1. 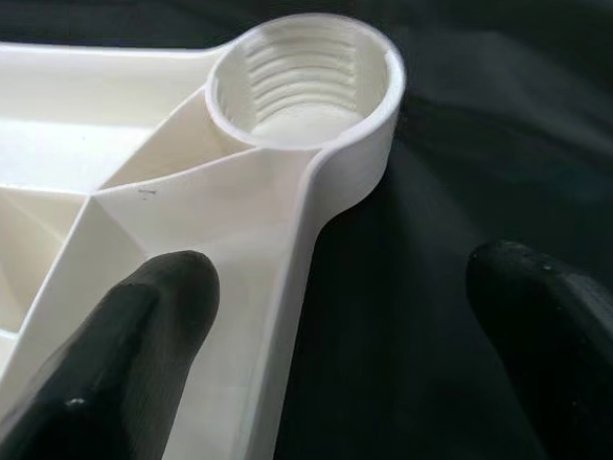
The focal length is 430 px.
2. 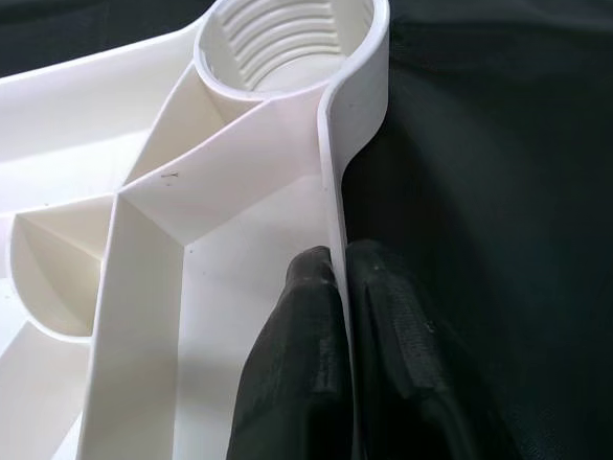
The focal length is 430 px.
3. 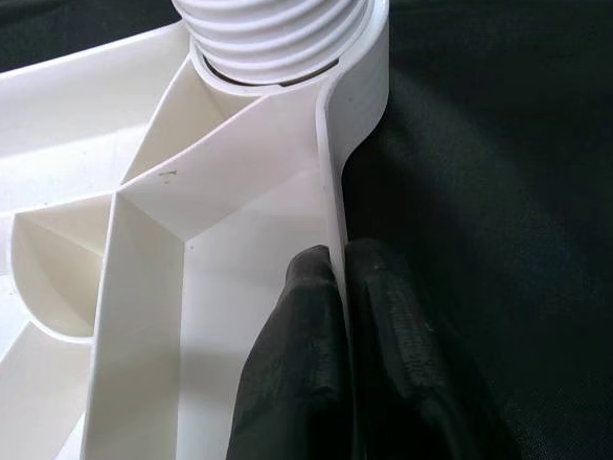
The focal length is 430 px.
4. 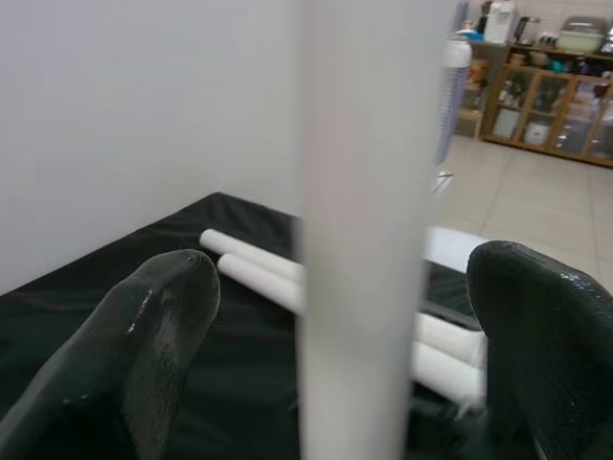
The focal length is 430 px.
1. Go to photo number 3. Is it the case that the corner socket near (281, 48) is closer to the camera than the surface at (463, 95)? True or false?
true
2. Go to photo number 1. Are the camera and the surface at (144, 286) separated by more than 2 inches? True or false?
true
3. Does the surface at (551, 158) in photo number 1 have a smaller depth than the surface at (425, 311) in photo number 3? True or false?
false
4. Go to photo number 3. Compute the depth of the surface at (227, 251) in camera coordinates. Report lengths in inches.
5.9 inches
